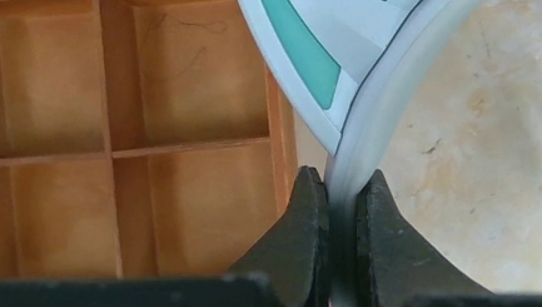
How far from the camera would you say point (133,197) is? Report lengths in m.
Around 0.308 metres.
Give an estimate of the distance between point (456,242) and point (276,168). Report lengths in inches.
Around 4.7 inches.
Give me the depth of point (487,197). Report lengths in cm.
Around 30.1 centimetres.
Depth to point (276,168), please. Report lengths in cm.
Around 27.2 centimetres.
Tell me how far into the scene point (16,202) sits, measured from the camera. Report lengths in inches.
Around 13.5 inches.
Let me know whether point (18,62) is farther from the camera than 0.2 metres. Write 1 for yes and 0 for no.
1
